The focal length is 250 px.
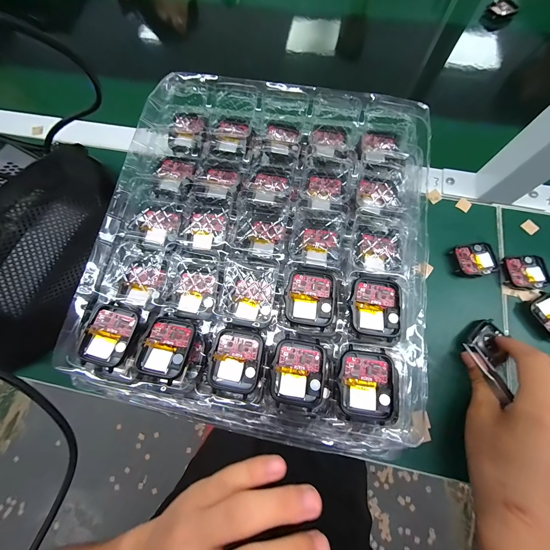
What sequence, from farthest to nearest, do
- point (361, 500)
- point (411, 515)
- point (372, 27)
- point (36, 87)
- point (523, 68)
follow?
point (372, 27) → point (36, 87) → point (411, 515) → point (523, 68) → point (361, 500)

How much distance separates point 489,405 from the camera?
211 mm

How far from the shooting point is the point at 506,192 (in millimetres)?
283

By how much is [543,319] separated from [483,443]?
15.1 cm

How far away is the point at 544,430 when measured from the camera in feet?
0.58

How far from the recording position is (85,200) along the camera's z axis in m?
0.26

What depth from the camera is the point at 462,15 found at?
472 millimetres

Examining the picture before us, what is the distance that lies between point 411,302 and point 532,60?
61.9 cm

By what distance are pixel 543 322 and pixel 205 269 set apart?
343mm

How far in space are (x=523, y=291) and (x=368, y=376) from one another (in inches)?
9.31

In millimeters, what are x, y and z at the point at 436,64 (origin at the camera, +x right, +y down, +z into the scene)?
(362, -472, 557)

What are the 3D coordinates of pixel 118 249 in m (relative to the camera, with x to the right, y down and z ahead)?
(-0.137, -0.022, 0.217)

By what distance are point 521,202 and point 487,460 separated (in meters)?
0.29

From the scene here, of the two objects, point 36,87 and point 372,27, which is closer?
point 36,87

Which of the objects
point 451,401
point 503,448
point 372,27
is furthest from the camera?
point 372,27

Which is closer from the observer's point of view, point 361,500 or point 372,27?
point 361,500

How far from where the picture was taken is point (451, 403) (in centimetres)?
24.1

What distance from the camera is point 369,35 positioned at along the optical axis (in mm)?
1659

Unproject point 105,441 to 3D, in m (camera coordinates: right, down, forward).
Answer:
(-0.585, 0.575, 0.857)

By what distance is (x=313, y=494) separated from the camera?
15.1 centimetres

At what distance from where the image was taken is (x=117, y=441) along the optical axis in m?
0.86

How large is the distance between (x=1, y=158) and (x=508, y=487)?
51.5 centimetres
